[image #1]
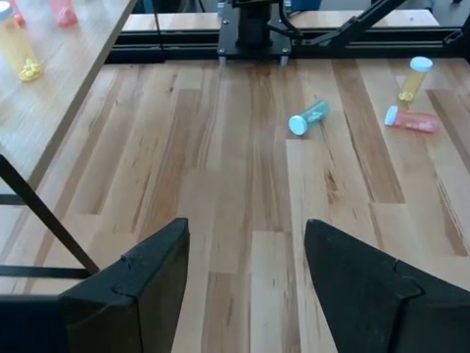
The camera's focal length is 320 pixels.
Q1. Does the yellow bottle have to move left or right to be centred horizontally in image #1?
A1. Right

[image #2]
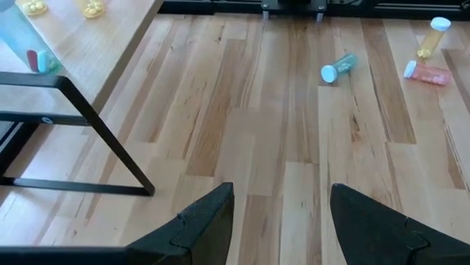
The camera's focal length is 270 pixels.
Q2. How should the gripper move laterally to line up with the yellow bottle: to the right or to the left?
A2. Right

